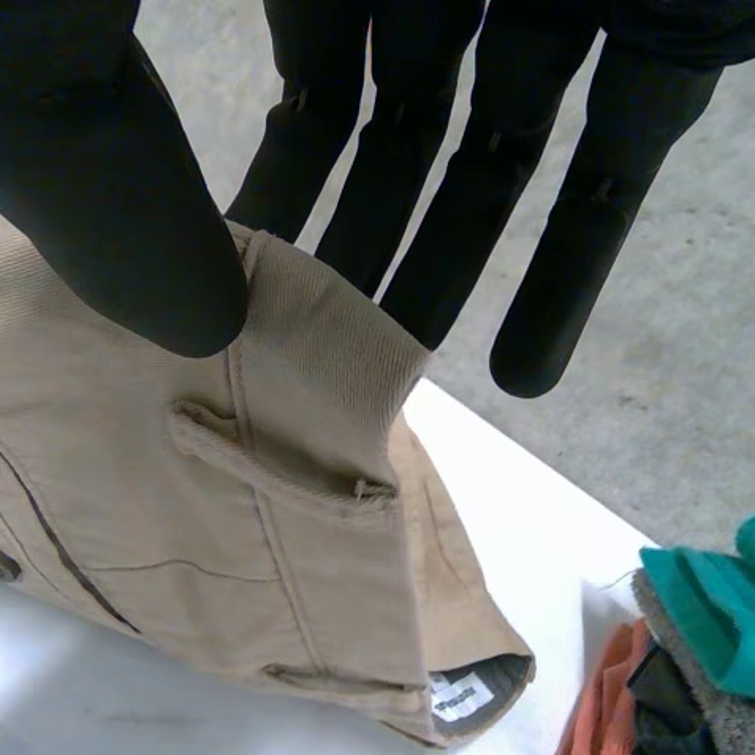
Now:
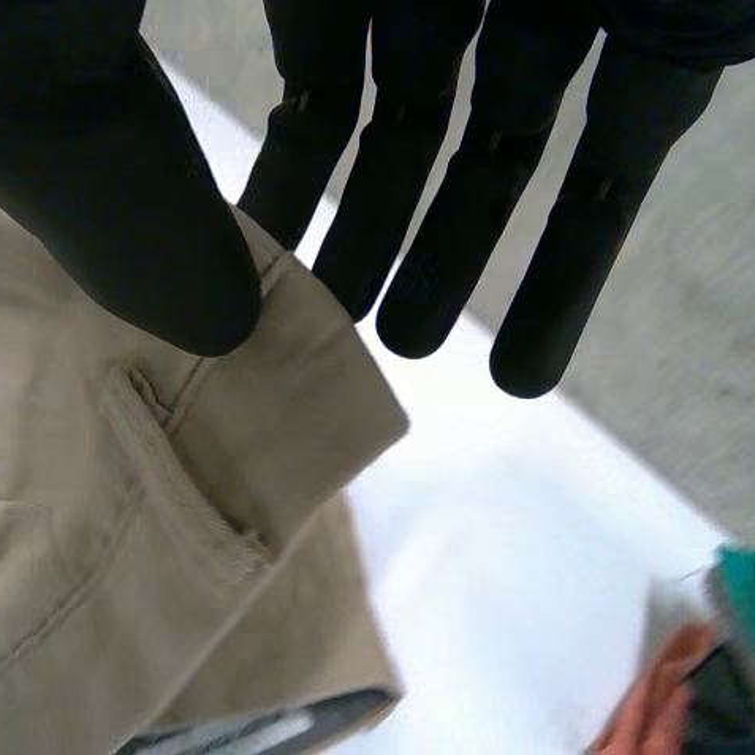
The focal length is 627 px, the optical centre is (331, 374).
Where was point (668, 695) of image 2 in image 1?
[615, 700]
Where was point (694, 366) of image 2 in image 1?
[596, 379]
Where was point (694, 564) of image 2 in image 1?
[617, 566]
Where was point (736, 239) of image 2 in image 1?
[620, 261]
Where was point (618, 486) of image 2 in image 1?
[541, 500]
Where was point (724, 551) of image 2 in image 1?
[646, 551]
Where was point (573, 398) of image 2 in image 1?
[490, 418]
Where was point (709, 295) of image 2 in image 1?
[602, 312]
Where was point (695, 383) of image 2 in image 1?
[599, 395]
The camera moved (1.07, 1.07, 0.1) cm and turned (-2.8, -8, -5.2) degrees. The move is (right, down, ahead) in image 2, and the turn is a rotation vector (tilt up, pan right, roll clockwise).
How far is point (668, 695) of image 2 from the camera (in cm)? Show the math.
Same point in image 1: (615, 700)
Lens distortion: small
With the camera's turn undone = (615, 700) rotated by (2.8, 8, 5.2) degrees = (687, 713)
Parallax in x = 687 - 668 = 19 px
Pixels from centre = 687 - 331 = 356 px
Depth = (focal length × move right - pixels from centre × move ahead) / parallax = (627 × 1.07 - 356 × 0.1) / 19 = (670.89 - 35.6) / 19 = 635.29 / 19 = 33.4 cm
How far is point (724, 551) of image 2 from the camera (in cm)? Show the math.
Same point in image 1: (646, 551)
Lens distortion: small
With the camera's turn undone = (646, 551) rotated by (2.8, 8, 5.2) degrees = (741, 565)
Parallax in x = 741 - 724 = 17 px
Pixels from centre = 741 - 331 = 410 px
Depth = (focal length × move right - pixels from centre × move ahead) / parallax = (627 × 1.07 - 410 × 0.1) / 17 = (670.89 - 41) / 17 = 629.89 / 17 = 37.1 cm
